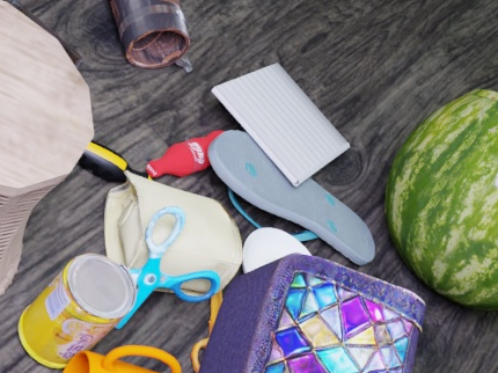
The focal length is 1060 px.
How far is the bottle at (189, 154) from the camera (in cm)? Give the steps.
Opposite edges: (146, 171), (222, 131)
Physical size ≈ 9.5 cm
Size in pixels = √((222 - 146)² + (171 - 131)²) = 86 px
Depth = focal length · physical size / size in pixels = 1060 · 9.5 / 86 = 117.1 cm
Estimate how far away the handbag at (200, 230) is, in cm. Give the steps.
Opposite edges: (104, 212), (241, 255)
Physical size ≈ 14.4 cm
Size in pixels = √((241 - 104)² + (255 - 212)²) = 144 px
Depth = focal length · physical size / size in pixels = 1060 · 14.4 / 144 = 106.0 cm
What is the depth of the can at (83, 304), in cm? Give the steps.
Opposite edges: (119, 263), (32, 358)
Physical size ≈ 11.3 cm
Size in pixels = √((119 - 32)² + (358 - 263)²) = 129 px
Depth = focal length · physical size / size in pixels = 1060 · 11.3 / 129 = 92.9 cm
